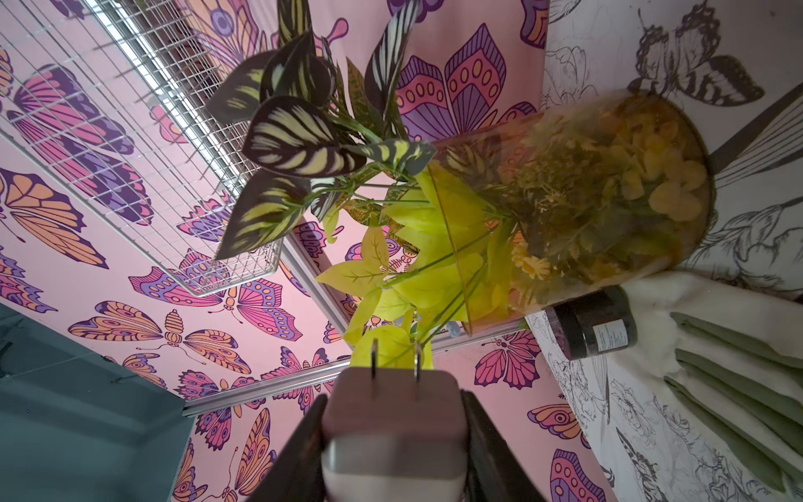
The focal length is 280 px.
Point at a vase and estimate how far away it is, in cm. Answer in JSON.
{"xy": [575, 192], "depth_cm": 18.8}
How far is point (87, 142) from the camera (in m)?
0.36
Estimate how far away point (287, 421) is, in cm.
73.2
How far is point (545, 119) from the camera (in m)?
0.22
